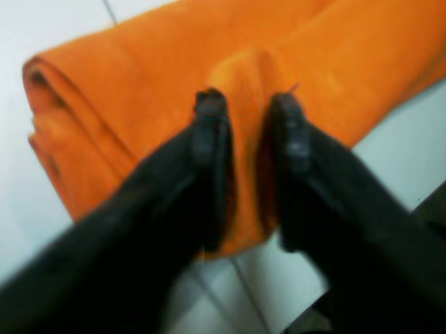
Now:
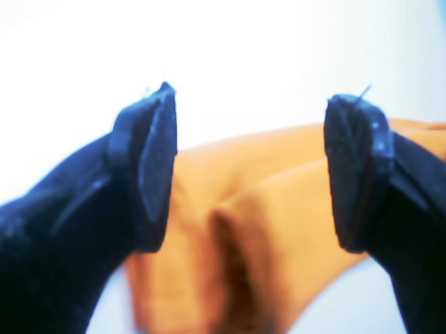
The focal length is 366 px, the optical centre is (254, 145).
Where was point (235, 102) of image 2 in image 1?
out of view
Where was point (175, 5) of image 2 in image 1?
out of view
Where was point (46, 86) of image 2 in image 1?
out of view
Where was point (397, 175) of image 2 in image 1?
on the gripper
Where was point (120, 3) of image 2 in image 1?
out of view
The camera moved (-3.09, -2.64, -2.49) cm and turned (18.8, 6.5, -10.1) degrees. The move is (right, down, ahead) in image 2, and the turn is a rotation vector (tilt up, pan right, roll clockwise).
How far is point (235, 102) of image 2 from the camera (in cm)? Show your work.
In image 1: out of view, so can't triangulate
Depth: about 22.1 cm
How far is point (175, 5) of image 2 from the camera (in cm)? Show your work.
In image 1: out of view, so can't triangulate
Depth: about 21.0 cm
